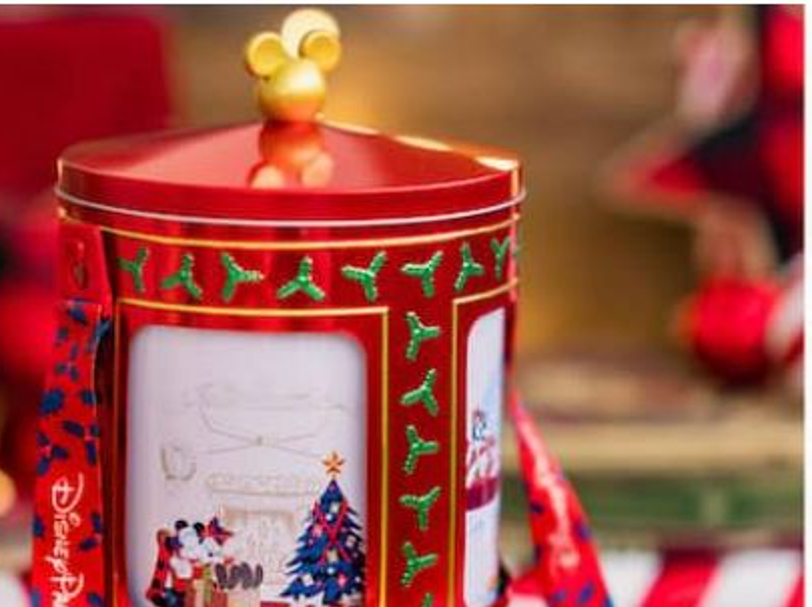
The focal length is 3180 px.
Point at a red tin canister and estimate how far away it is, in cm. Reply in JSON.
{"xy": [275, 421], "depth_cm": 103.4}
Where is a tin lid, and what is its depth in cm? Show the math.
Pixel: (287, 159)
Edge pixels: (63, 155), (516, 163)
Apparent size = √((516 - 63)² + (163 - 155)²) = 453 px
Physical size ≈ 14.9 cm
Depth = focal length · physical size / apparent size = 3180 · 14.9 / 453 = 104.6 cm
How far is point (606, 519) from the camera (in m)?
1.503
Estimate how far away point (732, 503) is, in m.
1.512
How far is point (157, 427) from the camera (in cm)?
105.3
